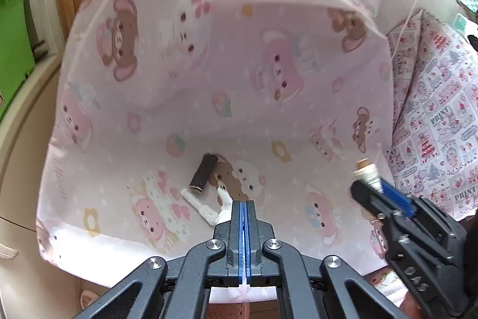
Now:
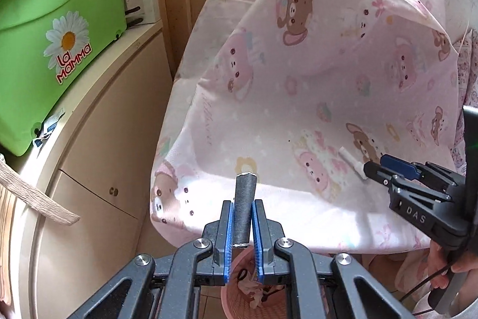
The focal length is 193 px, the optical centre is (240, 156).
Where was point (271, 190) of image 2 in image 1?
[109, 240]
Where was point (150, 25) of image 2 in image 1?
[52, 58]
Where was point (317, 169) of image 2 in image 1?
[153, 217]
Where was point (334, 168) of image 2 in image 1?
[173, 215]
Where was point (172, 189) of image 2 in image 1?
[47, 238]
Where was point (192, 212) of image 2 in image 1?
[60, 256]
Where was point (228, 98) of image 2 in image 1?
[75, 152]
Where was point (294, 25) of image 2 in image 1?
[123, 56]
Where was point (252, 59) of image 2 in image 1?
[86, 108]
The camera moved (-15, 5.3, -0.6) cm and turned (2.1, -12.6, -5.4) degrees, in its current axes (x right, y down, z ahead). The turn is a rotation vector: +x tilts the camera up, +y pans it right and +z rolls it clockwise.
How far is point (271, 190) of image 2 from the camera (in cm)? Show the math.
In image 1: (109, 240)
Lens distortion: too large to triangulate
Depth by eye ~ 19.6 cm
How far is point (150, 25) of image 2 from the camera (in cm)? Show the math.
In image 1: (52, 58)
Lens distortion: too large to triangulate
Depth by eye ~ 36.4 cm
